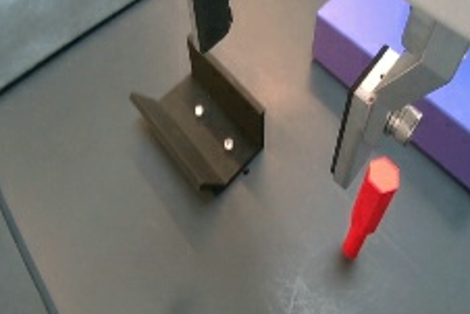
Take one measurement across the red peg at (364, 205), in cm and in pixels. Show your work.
True span: about 2.2 cm
Edge pixels: (354, 202), (383, 213)
Span in pixels = sqrt((383 - 354)^2 + (213 - 202)^2) = 31 px
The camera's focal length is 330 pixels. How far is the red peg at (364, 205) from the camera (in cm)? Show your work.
Distance = focal length * true span / span in pixels = 330 * 2.2 / 31 = 23.4 cm
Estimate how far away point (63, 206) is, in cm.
32.9
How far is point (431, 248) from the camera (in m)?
0.307
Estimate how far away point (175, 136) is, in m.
0.336
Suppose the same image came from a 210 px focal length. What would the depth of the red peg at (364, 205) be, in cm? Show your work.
Distance = focal length * true span / span in pixels = 210 * 2.2 / 31 = 14.9 cm
